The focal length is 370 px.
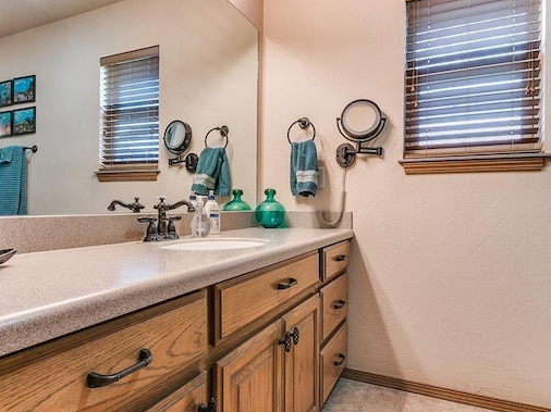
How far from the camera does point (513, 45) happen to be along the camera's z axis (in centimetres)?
170

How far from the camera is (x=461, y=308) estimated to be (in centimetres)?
178

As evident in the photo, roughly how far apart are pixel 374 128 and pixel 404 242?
23.5 inches

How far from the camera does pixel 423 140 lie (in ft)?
6.12

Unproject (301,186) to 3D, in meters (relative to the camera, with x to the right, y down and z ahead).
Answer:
(0.13, -0.10, 1.95)

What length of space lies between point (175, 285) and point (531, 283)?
5.42 feet

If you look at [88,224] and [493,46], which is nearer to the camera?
[88,224]

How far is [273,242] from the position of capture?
4.31 ft

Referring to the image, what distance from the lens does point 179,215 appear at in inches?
60.5

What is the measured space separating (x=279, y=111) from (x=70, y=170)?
1325 millimetres

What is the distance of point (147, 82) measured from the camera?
54.4 inches

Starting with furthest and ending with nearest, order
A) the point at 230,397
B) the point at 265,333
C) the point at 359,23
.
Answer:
the point at 359,23
the point at 265,333
the point at 230,397

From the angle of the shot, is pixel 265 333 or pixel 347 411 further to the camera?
pixel 347 411

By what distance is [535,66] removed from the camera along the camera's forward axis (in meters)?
1.67

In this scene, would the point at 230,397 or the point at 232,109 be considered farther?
the point at 232,109

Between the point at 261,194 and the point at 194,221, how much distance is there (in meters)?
0.70

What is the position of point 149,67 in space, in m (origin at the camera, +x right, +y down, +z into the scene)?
(-0.48, -0.52, 1.38)

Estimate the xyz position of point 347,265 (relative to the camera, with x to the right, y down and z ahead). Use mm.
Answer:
(386, 320, 1986)

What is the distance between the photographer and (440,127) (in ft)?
6.01

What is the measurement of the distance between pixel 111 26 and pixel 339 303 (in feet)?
4.86

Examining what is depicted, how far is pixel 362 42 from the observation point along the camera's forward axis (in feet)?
6.44

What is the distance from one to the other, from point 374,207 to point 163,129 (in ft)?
3.65

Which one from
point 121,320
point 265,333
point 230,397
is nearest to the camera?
point 121,320
